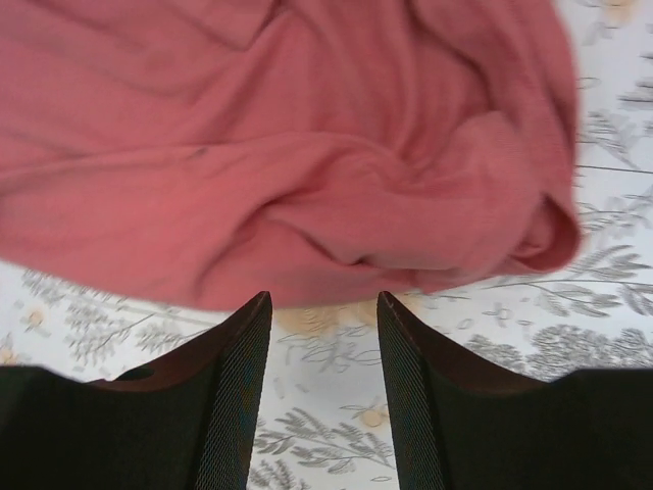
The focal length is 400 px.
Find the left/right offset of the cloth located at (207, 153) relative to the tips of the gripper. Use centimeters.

6 cm left

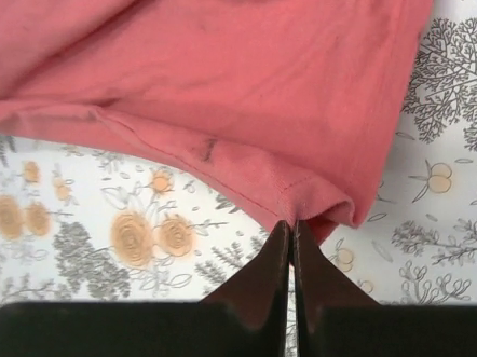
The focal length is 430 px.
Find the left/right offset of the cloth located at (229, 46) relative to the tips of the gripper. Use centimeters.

4 cm left

